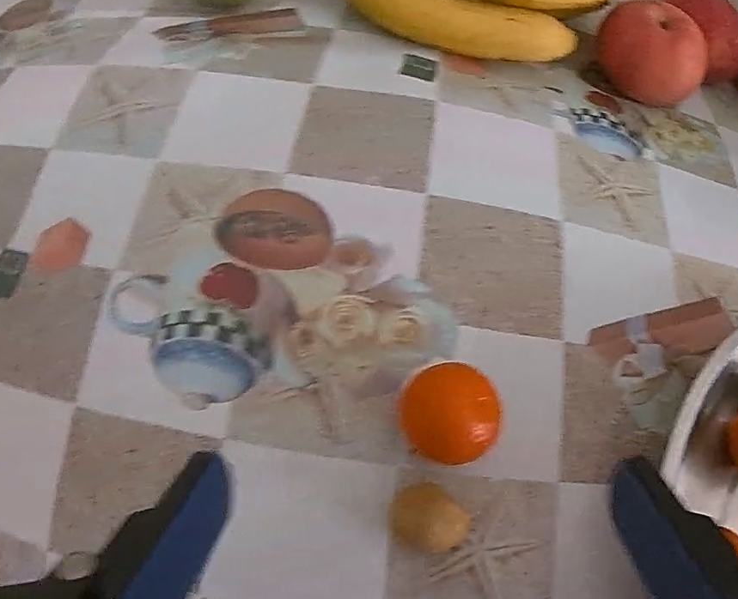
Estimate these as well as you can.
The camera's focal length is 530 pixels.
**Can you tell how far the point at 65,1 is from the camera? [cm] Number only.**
29.6

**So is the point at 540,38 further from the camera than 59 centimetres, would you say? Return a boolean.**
false

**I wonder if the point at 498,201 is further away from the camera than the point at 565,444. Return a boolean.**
true

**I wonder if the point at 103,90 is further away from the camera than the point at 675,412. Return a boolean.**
true

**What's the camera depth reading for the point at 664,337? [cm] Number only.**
21.9

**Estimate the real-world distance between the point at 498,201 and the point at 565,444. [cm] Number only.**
11.5

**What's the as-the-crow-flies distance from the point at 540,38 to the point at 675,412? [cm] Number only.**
21.6

